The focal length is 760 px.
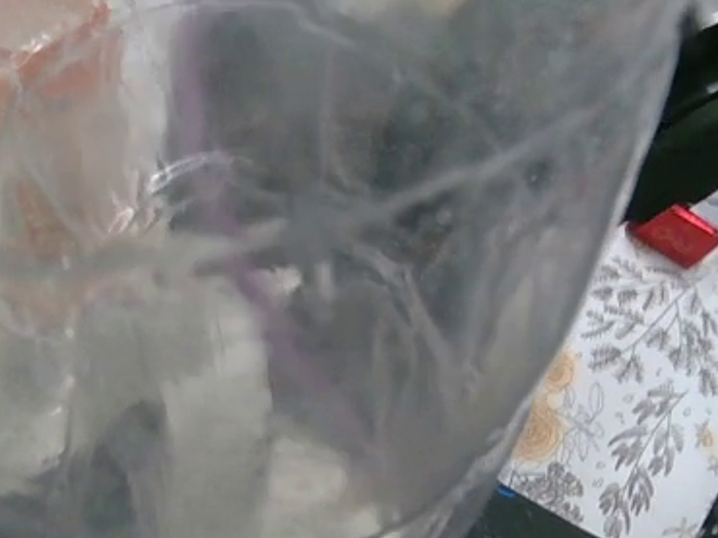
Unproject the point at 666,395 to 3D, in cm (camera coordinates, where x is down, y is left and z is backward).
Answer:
(7.4, -17.9, -45.6)

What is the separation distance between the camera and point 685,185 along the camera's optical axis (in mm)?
185

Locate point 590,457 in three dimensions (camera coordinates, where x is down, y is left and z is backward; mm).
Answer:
(104, -127, -423)

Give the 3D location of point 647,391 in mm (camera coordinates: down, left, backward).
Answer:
(72, -167, -455)

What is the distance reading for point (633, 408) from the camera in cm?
44.6

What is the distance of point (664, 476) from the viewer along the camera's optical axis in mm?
428

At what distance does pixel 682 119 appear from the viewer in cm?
16.9

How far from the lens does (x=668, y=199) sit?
0.189m

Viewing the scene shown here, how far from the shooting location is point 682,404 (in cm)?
45.6

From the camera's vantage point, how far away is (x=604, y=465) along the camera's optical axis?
423 mm

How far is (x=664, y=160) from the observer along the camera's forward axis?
17.4 centimetres

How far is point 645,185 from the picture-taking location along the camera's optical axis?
0.181 metres
